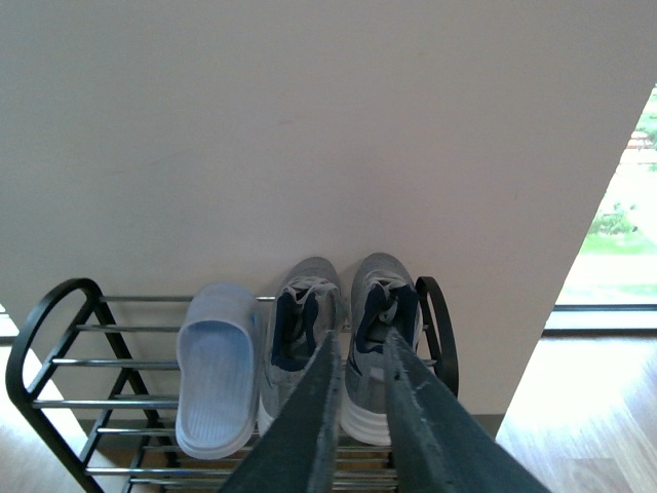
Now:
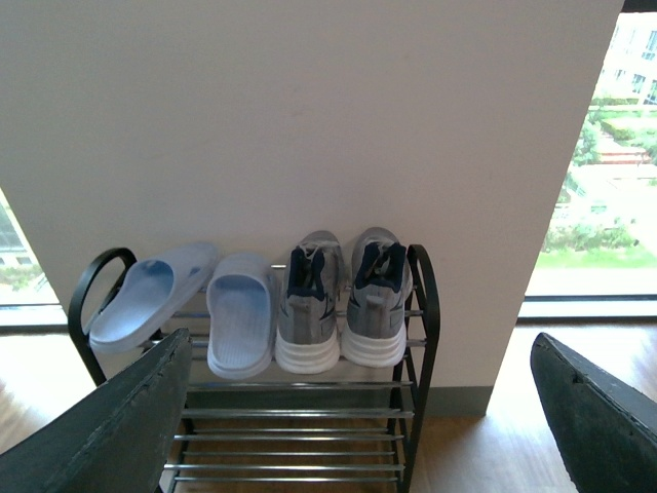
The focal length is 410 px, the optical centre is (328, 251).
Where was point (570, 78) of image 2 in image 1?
[597, 72]
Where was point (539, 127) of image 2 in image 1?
[559, 127]
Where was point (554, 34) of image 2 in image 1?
[583, 21]
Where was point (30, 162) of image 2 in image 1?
out of view
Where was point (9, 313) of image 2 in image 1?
out of view
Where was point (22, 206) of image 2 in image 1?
out of view
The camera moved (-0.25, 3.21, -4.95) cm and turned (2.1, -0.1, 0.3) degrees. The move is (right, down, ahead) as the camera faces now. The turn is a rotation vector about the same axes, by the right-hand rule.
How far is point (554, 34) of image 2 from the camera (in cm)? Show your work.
Same point in image 1: (583, 21)
Lens distortion: small
Without the rotation = (583, 21) rotated by (-2.1, 0.1, -0.3) degrees = (578, 39)
Disparity in x = 578 − 554 = 24 px
Pixels from centre = 578 − 328 = 250 px
Depth = (focal length × move right − pixels from centre × move ahead) / disparity = (410 × (-0.25) − 250 × (-4.95)) / 24 = (-102.5 − (-1237.5)) / 24 = 1135 / 24 = 47.3 cm
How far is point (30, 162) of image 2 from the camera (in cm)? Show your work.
Same point in image 1: out of view, so can't triangulate
Depth ≈ 56.9 cm
